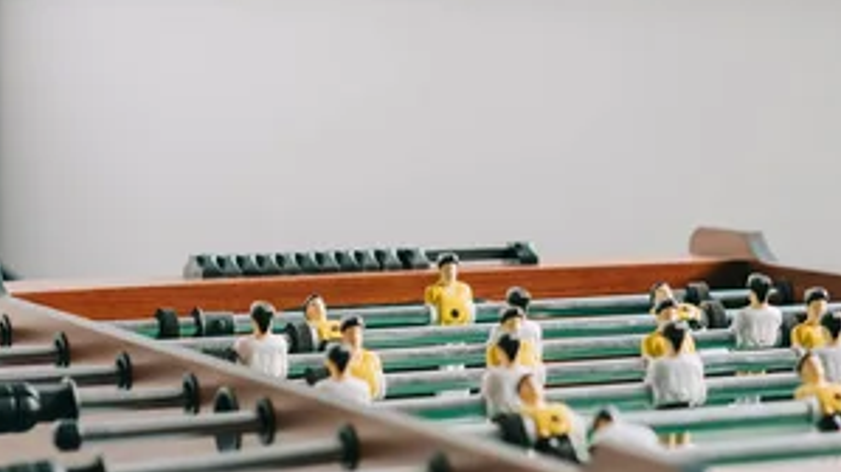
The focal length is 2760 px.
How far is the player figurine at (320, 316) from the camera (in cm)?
193.8
